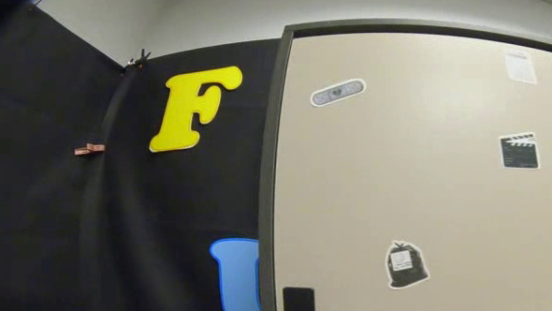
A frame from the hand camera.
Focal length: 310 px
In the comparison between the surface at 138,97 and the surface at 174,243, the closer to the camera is the surface at 174,243.
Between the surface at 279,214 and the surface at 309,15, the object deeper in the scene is the surface at 309,15.
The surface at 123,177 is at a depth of 97.2 cm.
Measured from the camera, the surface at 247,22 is 119.9 cm away.
